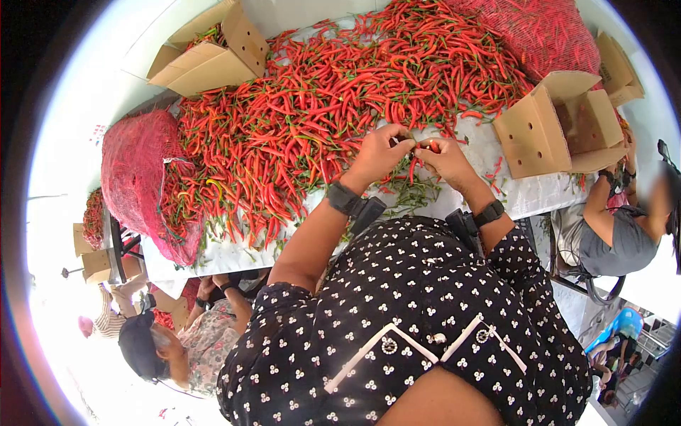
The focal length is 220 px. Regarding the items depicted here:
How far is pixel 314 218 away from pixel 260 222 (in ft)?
0.747

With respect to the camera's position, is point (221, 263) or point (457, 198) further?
point (221, 263)

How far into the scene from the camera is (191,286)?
2.870 ft

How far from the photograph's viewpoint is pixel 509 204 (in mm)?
444

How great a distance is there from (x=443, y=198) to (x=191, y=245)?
2.367 ft

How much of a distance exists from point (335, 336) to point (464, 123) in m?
0.512

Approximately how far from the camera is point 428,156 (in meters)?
0.343

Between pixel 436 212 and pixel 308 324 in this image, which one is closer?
pixel 308 324

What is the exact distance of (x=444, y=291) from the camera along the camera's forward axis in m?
0.190

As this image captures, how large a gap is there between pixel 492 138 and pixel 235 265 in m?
0.745

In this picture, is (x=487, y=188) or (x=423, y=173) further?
(x=423, y=173)

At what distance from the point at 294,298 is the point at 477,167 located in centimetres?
46.6

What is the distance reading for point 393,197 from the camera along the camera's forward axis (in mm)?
461

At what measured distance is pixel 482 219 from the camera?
0.312 meters

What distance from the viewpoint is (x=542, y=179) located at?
0.425 metres

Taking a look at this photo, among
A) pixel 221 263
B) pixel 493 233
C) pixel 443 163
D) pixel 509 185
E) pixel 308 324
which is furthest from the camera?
pixel 221 263

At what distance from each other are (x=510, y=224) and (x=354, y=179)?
0.860ft

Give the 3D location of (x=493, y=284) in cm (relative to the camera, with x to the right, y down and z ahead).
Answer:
(14.0, 6.2, 19.2)

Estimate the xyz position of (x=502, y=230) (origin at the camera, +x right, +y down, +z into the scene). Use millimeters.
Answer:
(223, 8, 289)

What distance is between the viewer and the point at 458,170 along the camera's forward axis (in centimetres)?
32.4

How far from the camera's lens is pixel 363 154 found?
330 millimetres

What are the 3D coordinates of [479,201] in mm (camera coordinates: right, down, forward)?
(192, -38, 313)

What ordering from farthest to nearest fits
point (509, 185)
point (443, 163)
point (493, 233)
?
point (509, 185), point (443, 163), point (493, 233)
